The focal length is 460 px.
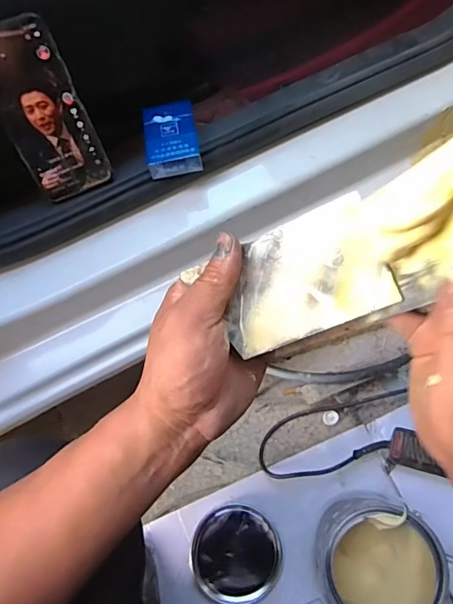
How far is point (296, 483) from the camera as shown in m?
0.72

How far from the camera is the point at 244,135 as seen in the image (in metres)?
0.52

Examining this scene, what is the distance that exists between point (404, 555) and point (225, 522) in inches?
10.24

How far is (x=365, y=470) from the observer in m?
0.72

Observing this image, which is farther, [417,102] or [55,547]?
[417,102]

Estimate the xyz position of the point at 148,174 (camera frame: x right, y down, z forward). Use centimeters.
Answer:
(-8.5, -14.0, 51.2)

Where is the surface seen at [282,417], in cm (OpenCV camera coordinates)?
(9.5, 19.3, 77.3)

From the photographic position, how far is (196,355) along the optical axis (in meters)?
0.29

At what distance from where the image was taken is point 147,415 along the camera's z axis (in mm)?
305

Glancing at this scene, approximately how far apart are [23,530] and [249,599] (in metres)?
0.50

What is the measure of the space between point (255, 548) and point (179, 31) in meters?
0.73

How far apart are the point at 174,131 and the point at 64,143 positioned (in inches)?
4.49

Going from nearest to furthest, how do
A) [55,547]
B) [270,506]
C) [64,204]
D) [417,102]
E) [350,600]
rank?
[55,547] → [64,204] → [417,102] → [350,600] → [270,506]

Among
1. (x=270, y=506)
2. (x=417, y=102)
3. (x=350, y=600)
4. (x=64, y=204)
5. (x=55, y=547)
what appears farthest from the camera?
(x=270, y=506)

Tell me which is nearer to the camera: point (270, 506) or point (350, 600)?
point (350, 600)

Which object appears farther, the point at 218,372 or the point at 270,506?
the point at 270,506

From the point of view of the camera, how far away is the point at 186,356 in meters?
0.29

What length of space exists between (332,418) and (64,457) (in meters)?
0.53

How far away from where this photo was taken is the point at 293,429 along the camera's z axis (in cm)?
76.9

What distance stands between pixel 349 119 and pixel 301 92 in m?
0.07

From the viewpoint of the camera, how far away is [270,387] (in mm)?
794

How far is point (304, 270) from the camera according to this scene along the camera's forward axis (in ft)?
1.02

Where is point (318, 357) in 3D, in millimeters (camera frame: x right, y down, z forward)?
(164, 99, 819)
